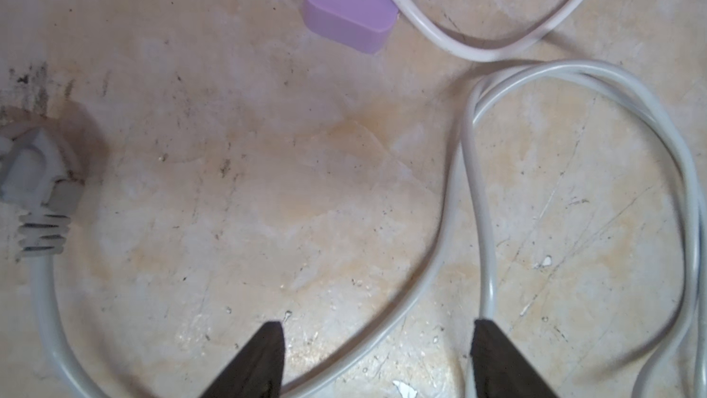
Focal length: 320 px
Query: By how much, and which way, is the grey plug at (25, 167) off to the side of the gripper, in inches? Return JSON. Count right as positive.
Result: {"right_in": -6.1}
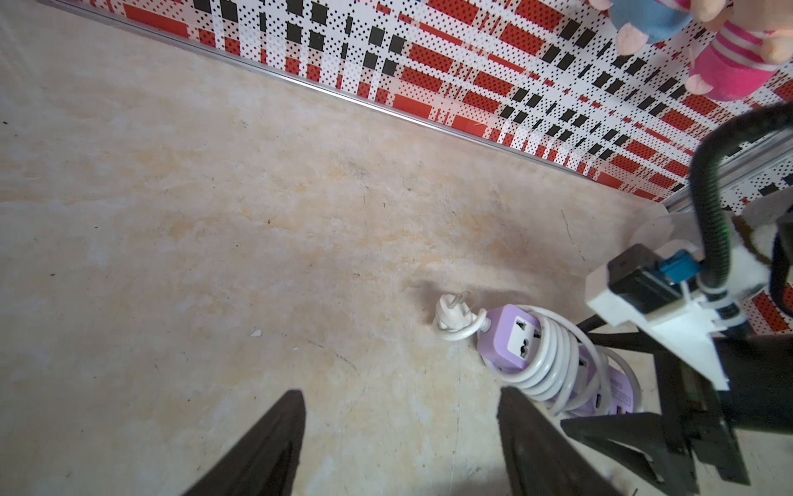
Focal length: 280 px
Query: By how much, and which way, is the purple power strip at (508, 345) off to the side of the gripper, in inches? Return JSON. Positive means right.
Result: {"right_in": 3.9}
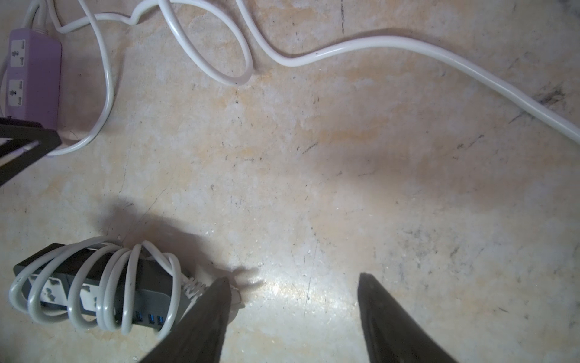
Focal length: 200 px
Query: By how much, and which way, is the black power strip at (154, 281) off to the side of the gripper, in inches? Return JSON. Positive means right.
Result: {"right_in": -5.4}
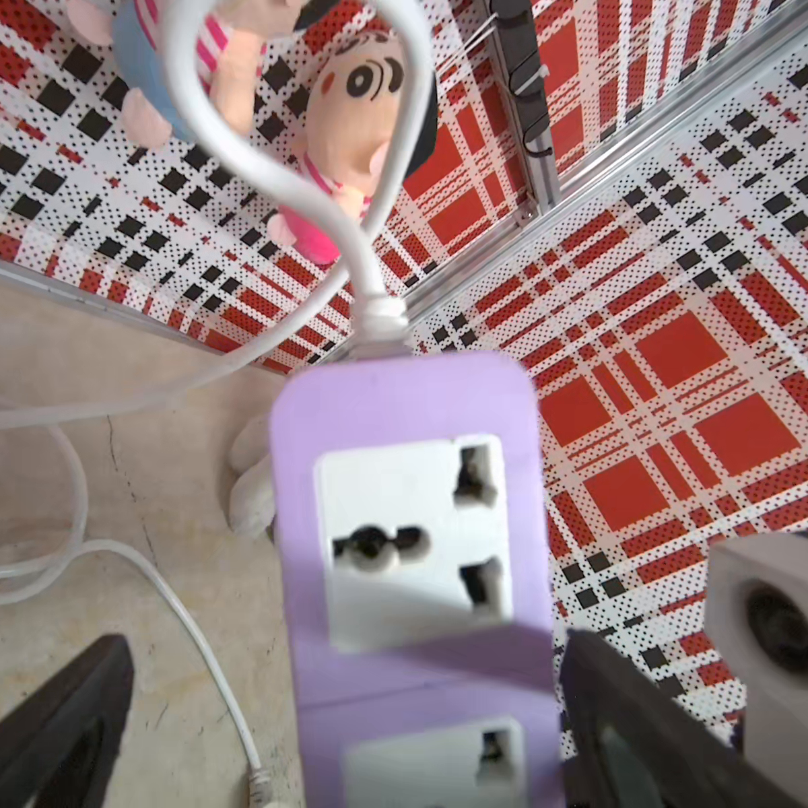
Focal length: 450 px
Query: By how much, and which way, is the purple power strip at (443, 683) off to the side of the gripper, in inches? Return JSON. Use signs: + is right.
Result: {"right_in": 0.7}
